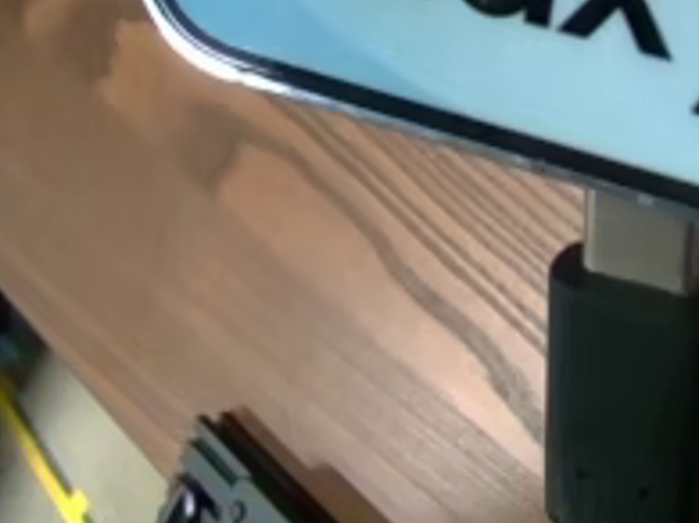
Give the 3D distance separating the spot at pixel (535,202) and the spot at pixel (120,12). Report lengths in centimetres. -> The distance is about 32.0 centimetres.
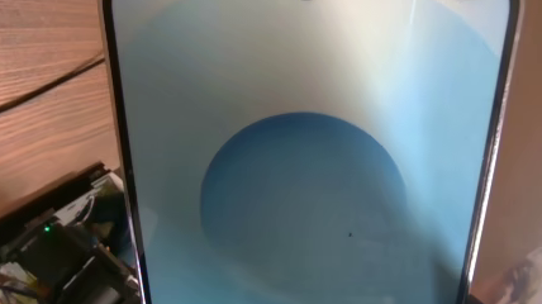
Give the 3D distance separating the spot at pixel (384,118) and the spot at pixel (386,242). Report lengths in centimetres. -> The distance is about 2.6 centimetres.
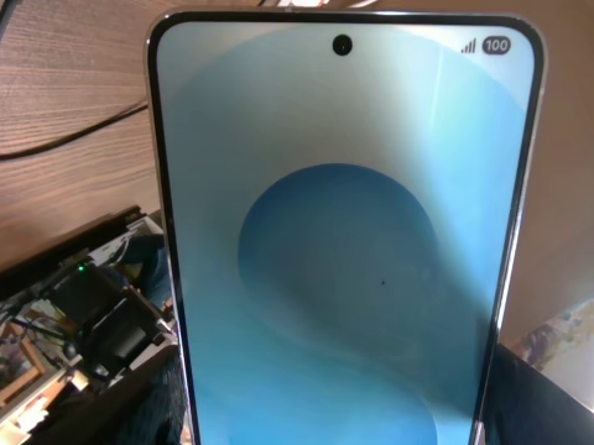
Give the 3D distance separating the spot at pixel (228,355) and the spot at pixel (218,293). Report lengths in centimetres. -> The distance is about 1.6 centimetres.
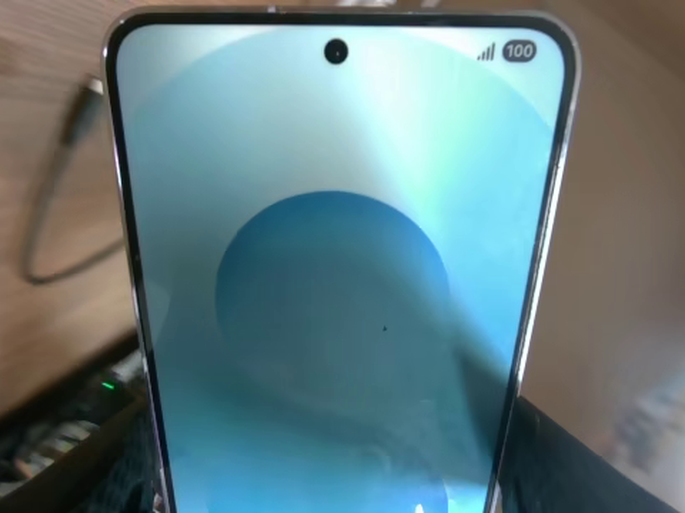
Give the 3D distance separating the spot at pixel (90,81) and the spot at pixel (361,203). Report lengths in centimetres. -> The distance is about 21.5 centimetres.
